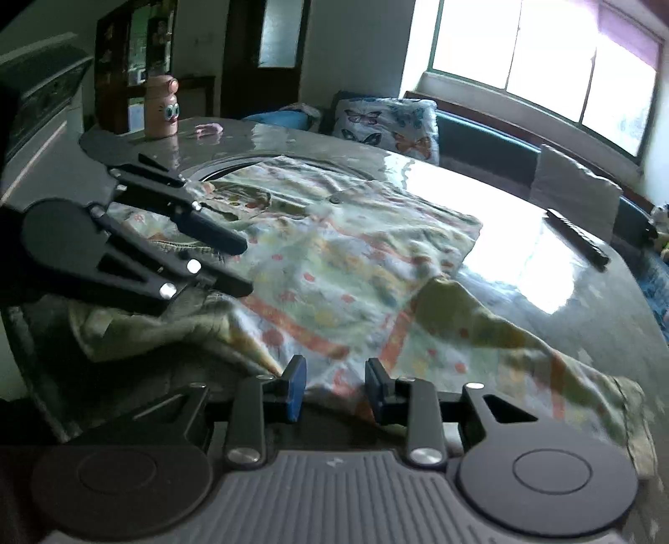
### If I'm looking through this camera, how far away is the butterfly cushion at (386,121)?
1.54 meters.

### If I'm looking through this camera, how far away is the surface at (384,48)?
1.58 meters.

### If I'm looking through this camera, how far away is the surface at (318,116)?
1.69 meters.

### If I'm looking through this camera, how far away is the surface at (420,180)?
0.49 meters.

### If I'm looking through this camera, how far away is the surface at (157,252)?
0.14 meters.

